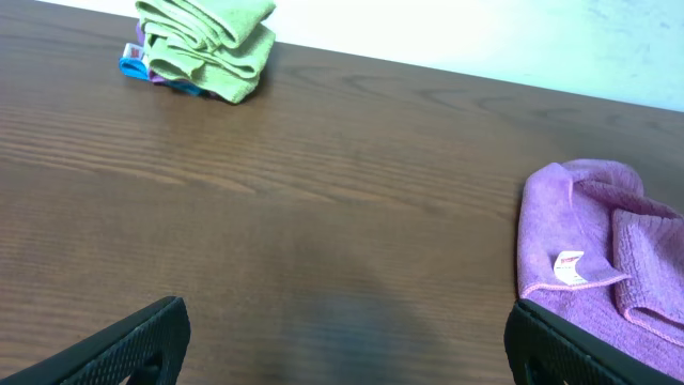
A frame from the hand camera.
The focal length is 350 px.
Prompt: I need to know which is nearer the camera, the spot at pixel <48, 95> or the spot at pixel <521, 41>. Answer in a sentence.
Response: Of the spot at pixel <521, 41> and the spot at pixel <48, 95>, the one nearer the lens is the spot at pixel <48, 95>.

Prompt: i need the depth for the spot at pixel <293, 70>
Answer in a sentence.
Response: In this image, the depth of the spot at pixel <293, 70> is roughly 50.4 cm.

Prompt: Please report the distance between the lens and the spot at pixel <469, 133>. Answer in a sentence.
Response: The spot at pixel <469, 133> has a depth from the camera of 46.4 cm.

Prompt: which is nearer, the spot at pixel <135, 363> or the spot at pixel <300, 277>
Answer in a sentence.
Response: From the camera's viewpoint, the closer of the spot at pixel <135, 363> and the spot at pixel <300, 277> is the spot at pixel <135, 363>.

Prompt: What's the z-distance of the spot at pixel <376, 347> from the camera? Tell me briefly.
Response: The spot at pixel <376, 347> sits 23.4 cm from the camera.

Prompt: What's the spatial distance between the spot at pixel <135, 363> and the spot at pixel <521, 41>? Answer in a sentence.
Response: The distance of the spot at pixel <135, 363> from the spot at pixel <521, 41> is about 68.8 cm.

